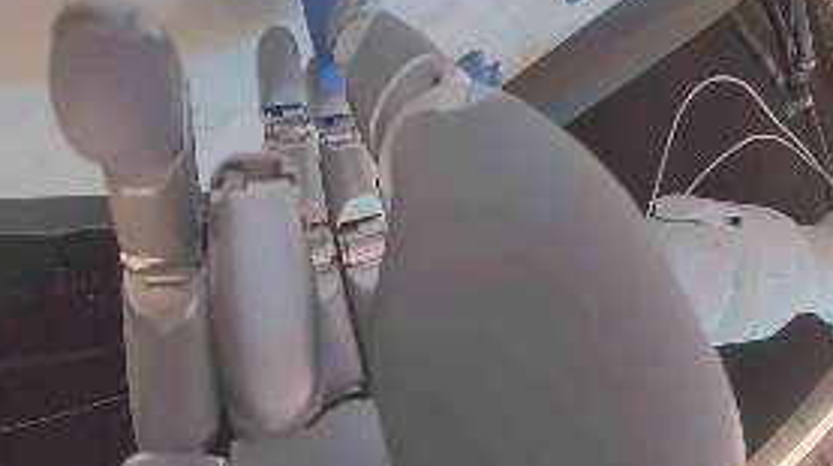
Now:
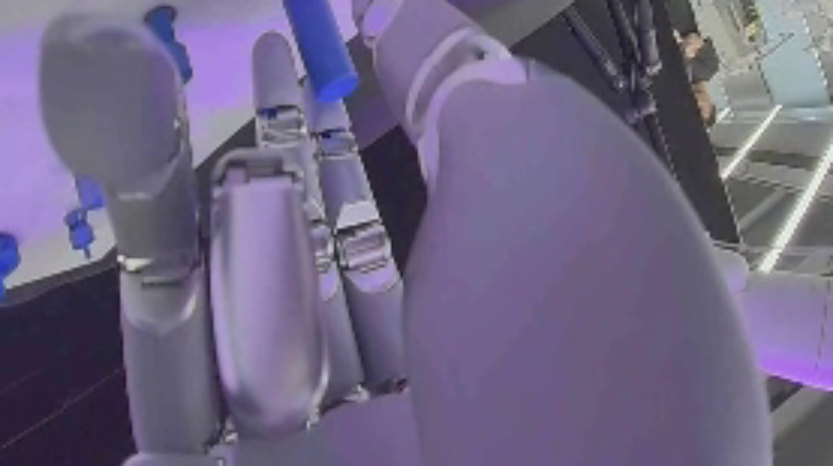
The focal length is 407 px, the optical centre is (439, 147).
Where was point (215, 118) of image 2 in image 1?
[518, 57]
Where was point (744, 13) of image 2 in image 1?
out of view
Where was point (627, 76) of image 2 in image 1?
[786, 73]
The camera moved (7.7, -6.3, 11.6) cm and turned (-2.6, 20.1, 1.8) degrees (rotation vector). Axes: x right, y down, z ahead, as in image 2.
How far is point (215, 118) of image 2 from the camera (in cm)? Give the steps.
Match in image 1: (518, 57)
Lens distortion: too large to triangulate
Depth by eye ~ 21.7 cm
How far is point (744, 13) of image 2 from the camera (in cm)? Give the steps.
Match in image 1: out of view, so can't triangulate
Depth by eye ~ 294.9 cm
